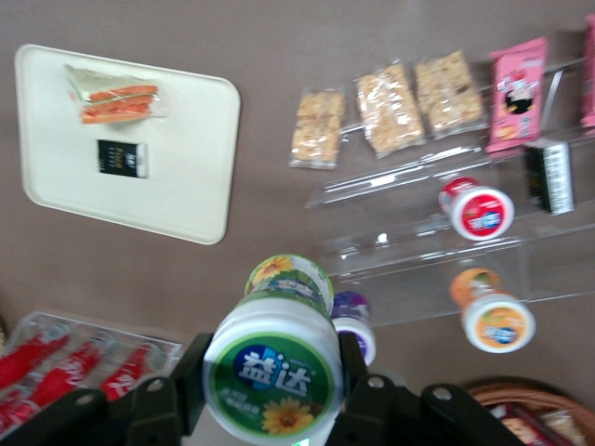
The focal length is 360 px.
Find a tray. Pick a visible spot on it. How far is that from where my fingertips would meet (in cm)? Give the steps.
Where the fingertips would meet: pixel (279, 346), depth ≈ 15.5 cm
Tray: pixel (180, 202), depth ≈ 60.0 cm
Ahead = object depth - fingertip depth = 60.0 - 15.5 = 44.5 cm
Right of the fingertips ≈ -19.3 cm
Down from the fingertips ≈ -8.9 cm
Total distance = √(ahead² + right² + down²) = √(44.5² + (-19.3)² + (-8.9)²) = 49.3 cm
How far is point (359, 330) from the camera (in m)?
0.356
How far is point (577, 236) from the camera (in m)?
0.510
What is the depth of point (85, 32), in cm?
55.3
